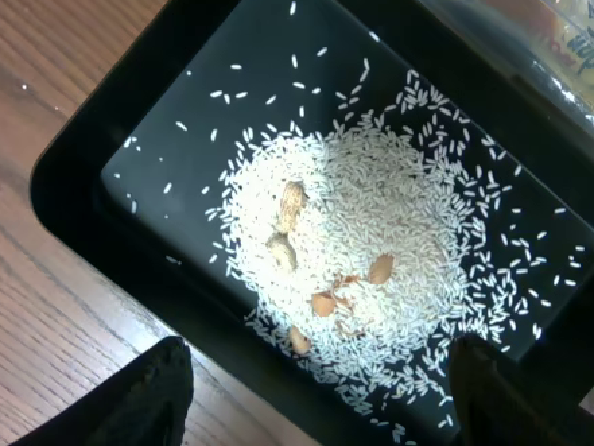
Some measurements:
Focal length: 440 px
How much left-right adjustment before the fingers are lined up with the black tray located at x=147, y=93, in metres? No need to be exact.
0.09 m to the left or so.
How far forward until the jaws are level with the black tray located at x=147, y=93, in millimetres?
155 mm from the fingertips.
